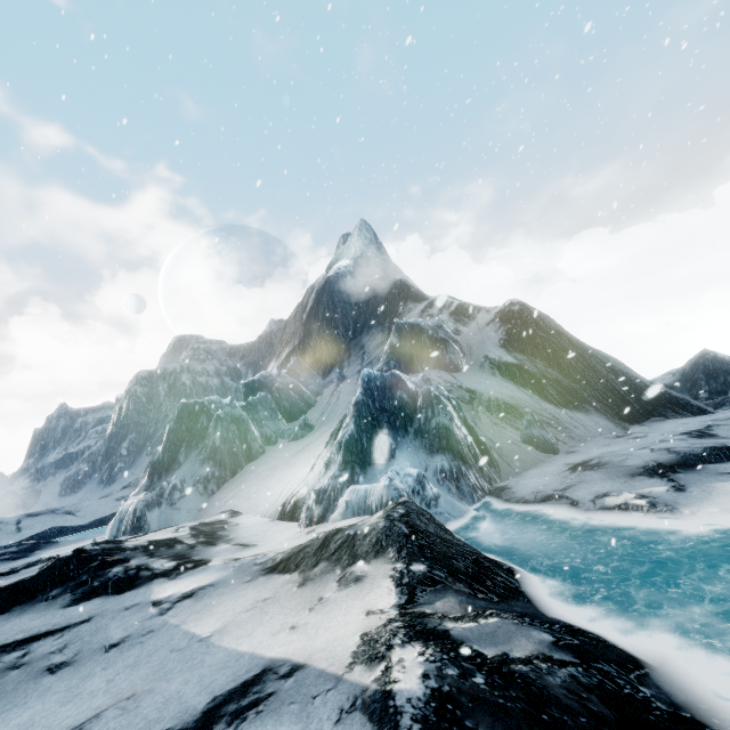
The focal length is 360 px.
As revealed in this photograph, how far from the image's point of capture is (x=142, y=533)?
17312 mm

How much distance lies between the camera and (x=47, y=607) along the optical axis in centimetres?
826

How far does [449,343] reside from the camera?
24672 millimetres

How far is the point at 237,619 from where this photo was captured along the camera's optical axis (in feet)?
20.7

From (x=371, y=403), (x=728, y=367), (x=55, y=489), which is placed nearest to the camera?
(x=371, y=403)

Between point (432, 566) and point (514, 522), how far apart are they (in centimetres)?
537

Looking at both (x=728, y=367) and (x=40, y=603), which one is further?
(x=728, y=367)

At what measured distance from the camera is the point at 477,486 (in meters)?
13.2

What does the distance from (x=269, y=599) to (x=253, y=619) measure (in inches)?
23.1

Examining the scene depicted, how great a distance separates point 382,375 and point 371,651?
50.1ft

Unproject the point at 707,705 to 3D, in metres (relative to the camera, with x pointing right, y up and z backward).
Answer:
(3.20, -3.18, -3.41)

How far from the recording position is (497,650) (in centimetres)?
376

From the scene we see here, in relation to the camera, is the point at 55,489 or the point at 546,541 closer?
the point at 546,541

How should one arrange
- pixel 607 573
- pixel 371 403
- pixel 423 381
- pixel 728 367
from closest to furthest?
1. pixel 607 573
2. pixel 371 403
3. pixel 423 381
4. pixel 728 367

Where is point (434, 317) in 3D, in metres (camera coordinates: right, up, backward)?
(6.29, 4.31, -33.25)

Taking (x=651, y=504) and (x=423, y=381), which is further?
(x=423, y=381)

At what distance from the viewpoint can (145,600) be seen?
26.1ft

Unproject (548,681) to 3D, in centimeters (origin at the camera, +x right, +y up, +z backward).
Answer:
(164, -283, -327)

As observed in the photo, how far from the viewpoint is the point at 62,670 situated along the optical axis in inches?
237

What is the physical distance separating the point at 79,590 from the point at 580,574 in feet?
36.5

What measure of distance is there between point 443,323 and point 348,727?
27740mm

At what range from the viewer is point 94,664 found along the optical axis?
19.7 feet

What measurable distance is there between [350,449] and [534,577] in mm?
9298
